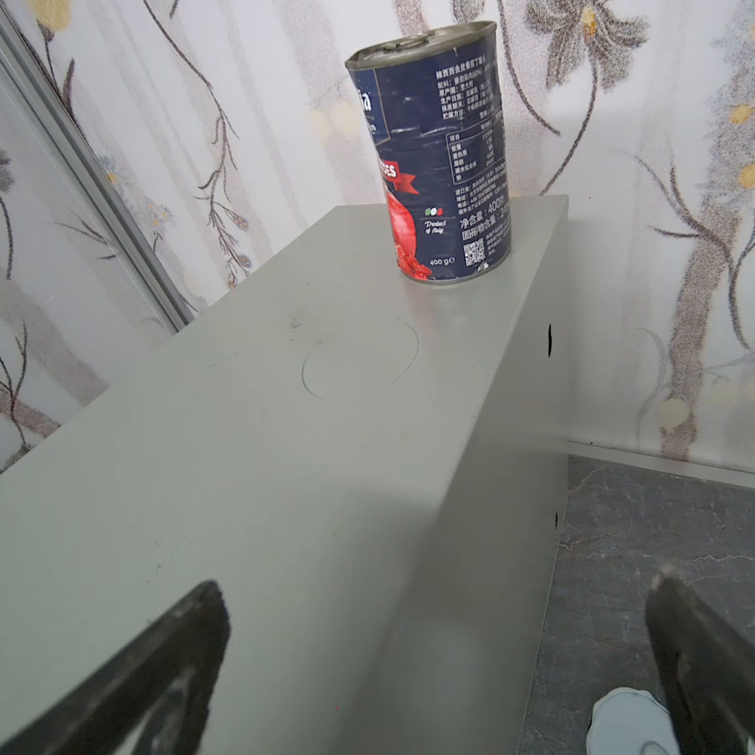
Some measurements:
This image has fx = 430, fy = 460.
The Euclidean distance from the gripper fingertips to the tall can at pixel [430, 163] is 18cm.
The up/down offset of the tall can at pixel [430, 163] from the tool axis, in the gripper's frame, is 8cm up.
